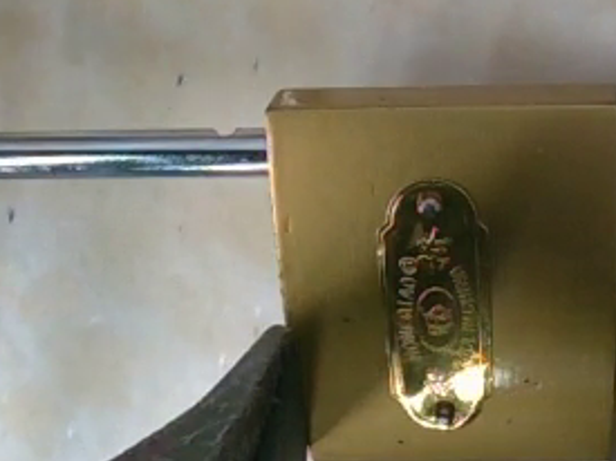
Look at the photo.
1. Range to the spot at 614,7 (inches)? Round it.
The depth is 5 in.
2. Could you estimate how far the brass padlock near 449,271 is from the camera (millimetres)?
124 mm from the camera.
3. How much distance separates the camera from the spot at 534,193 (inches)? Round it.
Estimated at 5 in.
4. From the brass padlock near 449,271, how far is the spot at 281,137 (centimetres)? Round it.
Estimated: 3 cm.
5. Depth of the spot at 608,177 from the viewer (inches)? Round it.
I'd estimate 5 in.
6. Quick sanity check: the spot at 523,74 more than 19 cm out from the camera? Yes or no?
no
